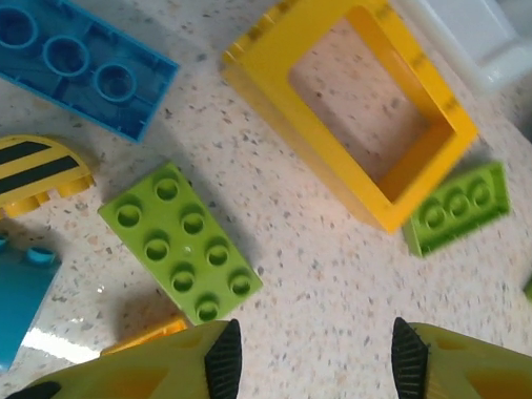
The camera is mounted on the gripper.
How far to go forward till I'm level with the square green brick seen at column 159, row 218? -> The square green brick seen at column 159, row 218 is 0.062 metres ahead.
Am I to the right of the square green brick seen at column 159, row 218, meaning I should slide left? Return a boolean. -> true
